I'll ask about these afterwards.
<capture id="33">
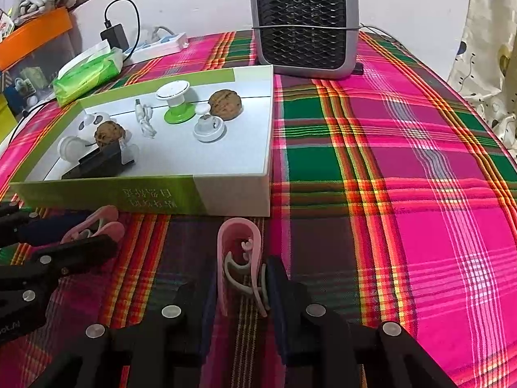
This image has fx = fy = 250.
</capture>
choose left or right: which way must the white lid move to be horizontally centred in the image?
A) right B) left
A

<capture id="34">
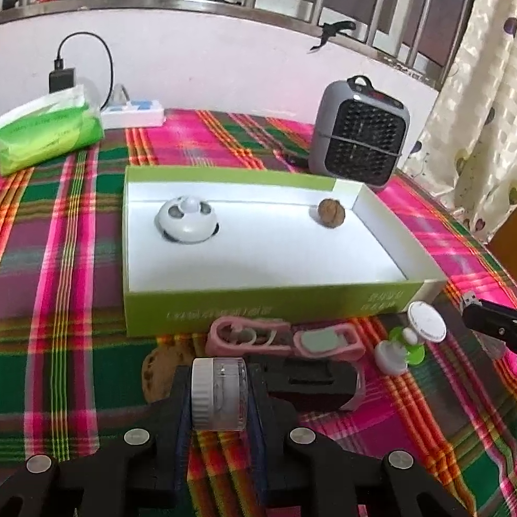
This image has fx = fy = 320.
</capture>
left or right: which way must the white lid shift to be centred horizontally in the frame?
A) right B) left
B

